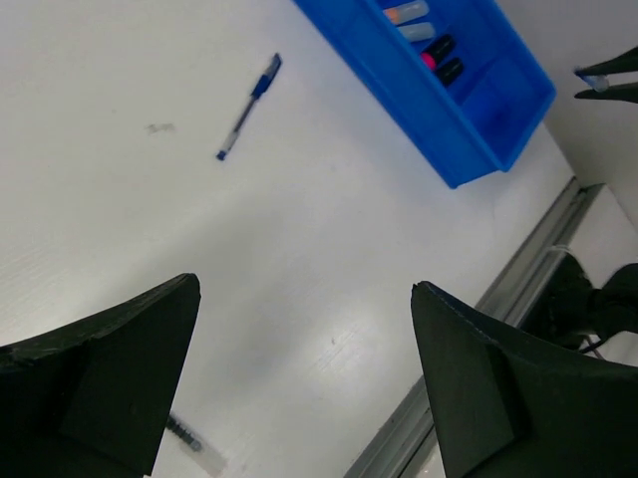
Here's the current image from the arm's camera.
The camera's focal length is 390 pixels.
Q1. Which of these two is further from the camera: point [91, 397], point [138, 246]?
A1. Point [138, 246]

Q2. Does the camera see point [305, 119] from a shorter distance than point [580, 141]? Write 1 for yes and 0 for no.
A2. 1

Q3. From this vantage point, how far off is point [238, 377]?
A3. 0.364 metres

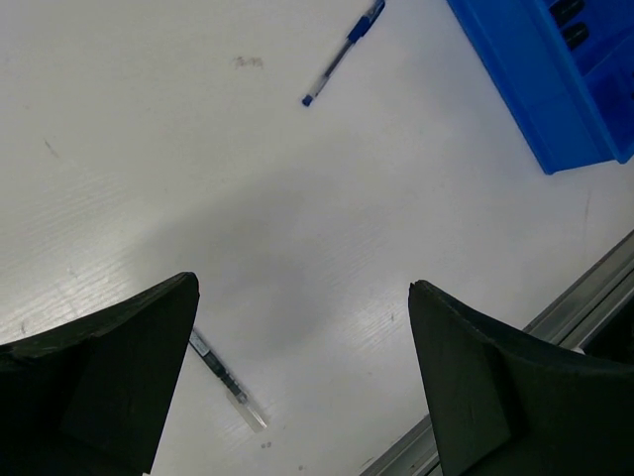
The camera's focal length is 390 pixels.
Q4. Does the camera see point [421, 421] from a shorter distance than point [241, 74]? Write 1 for yes and 0 for no.
A4. 0

Q5. From this vantage point, how far off is point [389, 253]?
A5. 0.389 metres

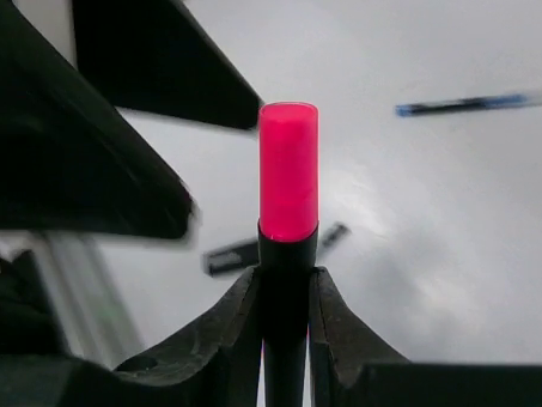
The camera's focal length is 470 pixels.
Q6. Does the camera see point [416, 48] from a shorter distance than point [81, 249]? Write 1 for yes and 0 for no.
A6. 1

Q7. From this vantage point, how far off is point [383, 244]?
A7. 0.418 metres

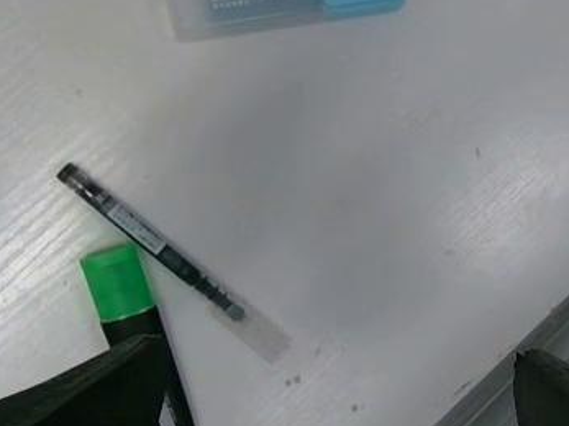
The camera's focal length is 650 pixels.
Q8. From this vantage point, how far off is point [207, 72]?
A8. 0.329 metres

